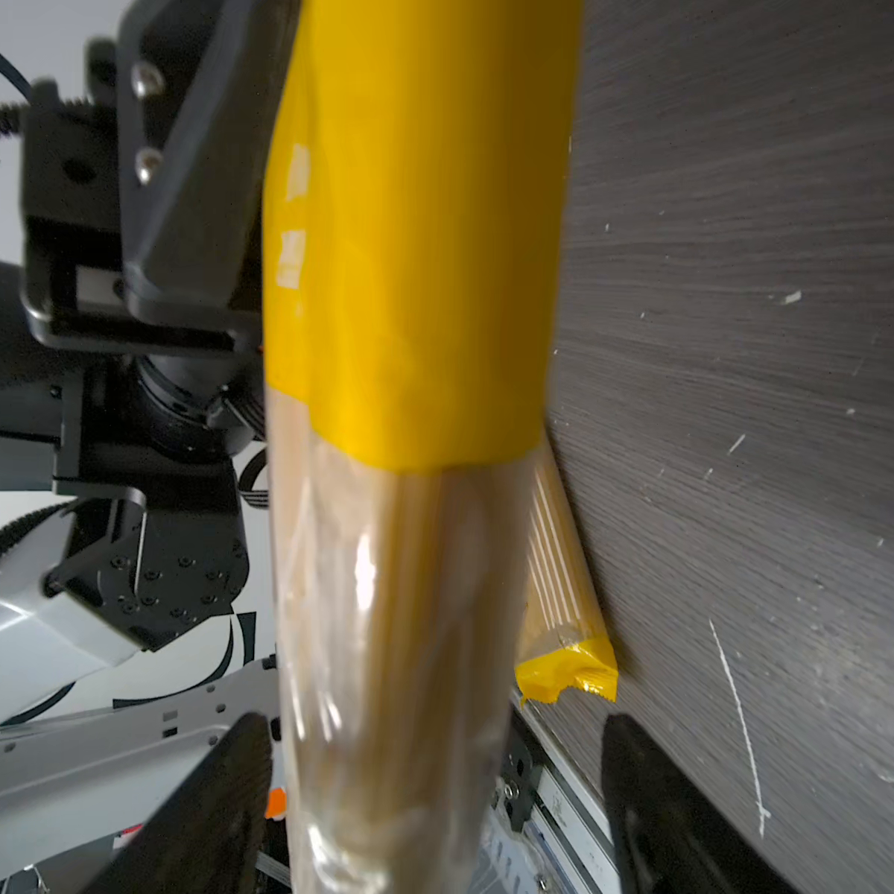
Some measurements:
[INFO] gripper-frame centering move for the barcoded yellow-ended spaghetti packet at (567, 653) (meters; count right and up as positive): +0.075, -0.130
